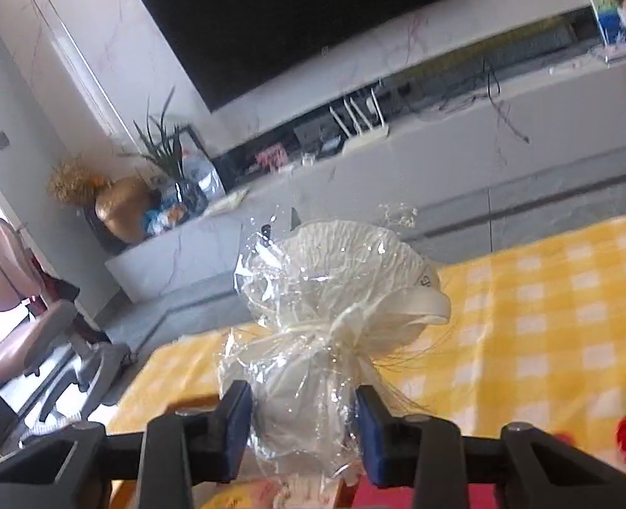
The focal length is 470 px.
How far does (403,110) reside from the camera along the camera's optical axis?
1.689 meters

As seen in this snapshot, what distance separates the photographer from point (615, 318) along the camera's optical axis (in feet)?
1.104

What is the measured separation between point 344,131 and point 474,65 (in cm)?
56.1

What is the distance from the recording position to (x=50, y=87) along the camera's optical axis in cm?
209.1

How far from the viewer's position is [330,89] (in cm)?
175.3

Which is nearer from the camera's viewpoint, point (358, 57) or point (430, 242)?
point (430, 242)

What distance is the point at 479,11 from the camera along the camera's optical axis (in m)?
1.420

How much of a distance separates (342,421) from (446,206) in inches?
60.34

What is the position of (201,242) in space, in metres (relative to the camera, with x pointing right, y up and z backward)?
(-0.497, 0.056, -2.067)

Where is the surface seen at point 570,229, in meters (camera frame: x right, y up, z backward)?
(0.674, 0.074, -1.106)

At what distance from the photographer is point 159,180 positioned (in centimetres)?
221.4

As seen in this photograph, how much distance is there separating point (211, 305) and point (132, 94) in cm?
104.8

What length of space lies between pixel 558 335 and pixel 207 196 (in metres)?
1.885

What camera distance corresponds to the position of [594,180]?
4.013ft

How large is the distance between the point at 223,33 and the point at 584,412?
175.5cm

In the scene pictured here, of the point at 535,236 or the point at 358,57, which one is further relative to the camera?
the point at 358,57

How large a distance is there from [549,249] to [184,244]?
1.850 m

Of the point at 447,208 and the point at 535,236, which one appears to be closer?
the point at 535,236

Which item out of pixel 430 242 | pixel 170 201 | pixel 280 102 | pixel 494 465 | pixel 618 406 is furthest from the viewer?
pixel 170 201

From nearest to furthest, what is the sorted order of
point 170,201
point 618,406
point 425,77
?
1. point 618,406
2. point 425,77
3. point 170,201

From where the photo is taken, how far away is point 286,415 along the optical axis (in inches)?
4.69

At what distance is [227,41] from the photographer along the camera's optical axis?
1670 mm

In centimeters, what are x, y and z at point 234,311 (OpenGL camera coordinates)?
(-29.0, -21.0, -172.4)
